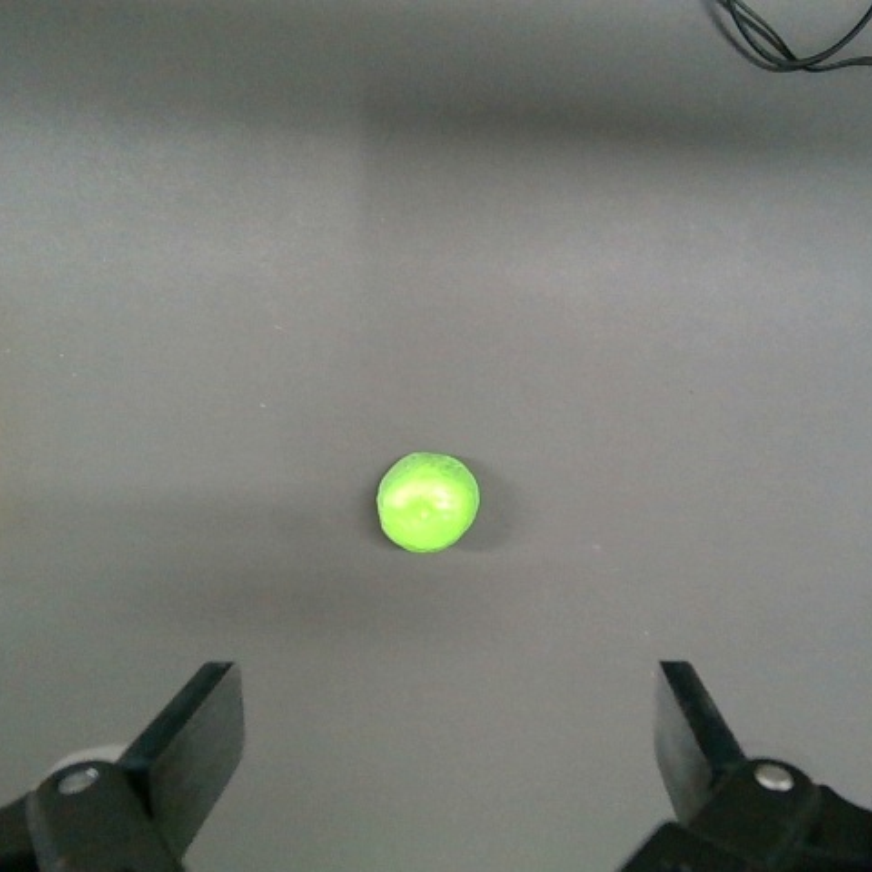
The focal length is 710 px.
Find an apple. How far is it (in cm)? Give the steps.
Position in the image: (427, 502)
Edge pixels: (376, 503), (480, 503)
Size in the image = 480 - 376 = 104 px
Physical size ≈ 7.5 cm
Depth = focal length · physical size / size in the image = 710 · 7.5 / 104 = 51.2 cm
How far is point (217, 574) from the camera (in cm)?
58.2
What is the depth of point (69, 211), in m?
0.54
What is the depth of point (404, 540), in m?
0.51
